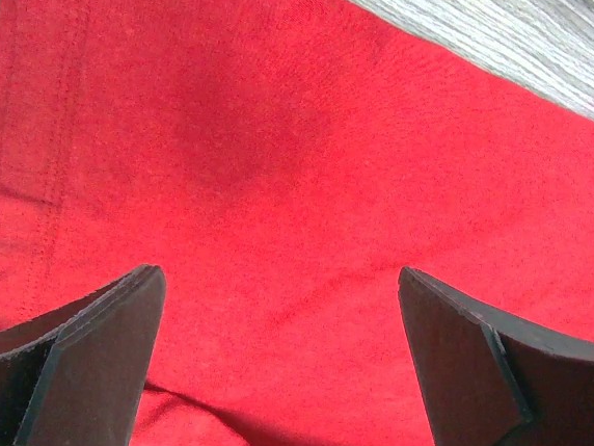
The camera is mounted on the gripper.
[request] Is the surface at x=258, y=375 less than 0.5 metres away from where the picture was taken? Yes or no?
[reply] yes
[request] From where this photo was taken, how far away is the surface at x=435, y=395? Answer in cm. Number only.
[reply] 11.4
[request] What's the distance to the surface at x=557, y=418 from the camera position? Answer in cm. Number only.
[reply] 6.4
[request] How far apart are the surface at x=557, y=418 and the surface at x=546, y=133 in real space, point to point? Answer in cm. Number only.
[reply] 21.2
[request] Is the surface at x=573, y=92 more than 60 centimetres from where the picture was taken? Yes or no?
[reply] no
